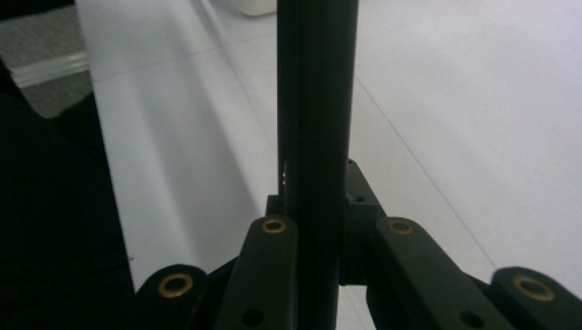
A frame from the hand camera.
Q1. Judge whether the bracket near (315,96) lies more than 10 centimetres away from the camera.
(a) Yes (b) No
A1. b

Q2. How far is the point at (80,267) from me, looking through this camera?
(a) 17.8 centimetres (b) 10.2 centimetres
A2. a

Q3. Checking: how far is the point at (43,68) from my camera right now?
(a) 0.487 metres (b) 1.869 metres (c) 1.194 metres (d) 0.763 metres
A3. c

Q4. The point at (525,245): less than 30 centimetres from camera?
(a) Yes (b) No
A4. a

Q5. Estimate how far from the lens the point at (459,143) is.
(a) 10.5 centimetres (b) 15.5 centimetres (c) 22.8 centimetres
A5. c

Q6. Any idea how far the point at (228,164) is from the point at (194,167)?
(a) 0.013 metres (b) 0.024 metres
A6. b

